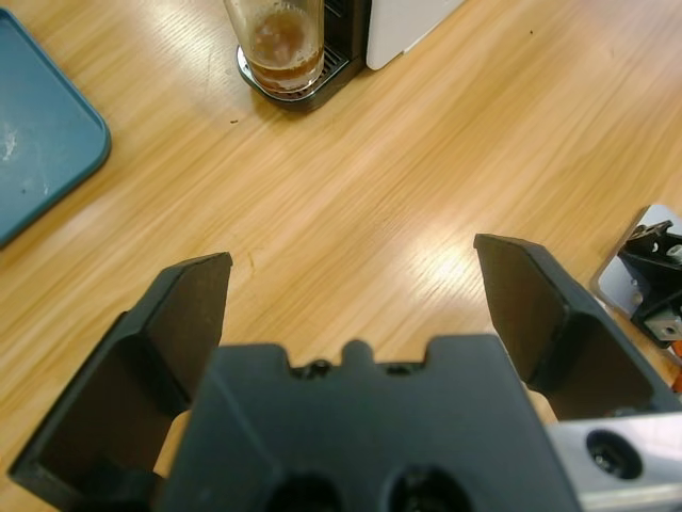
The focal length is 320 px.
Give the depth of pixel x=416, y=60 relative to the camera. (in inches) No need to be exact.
12

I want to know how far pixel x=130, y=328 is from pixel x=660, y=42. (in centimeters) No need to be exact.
55

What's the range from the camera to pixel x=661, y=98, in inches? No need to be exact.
13

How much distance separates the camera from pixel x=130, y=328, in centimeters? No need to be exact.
7

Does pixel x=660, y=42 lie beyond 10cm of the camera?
yes

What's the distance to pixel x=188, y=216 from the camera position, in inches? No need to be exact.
11

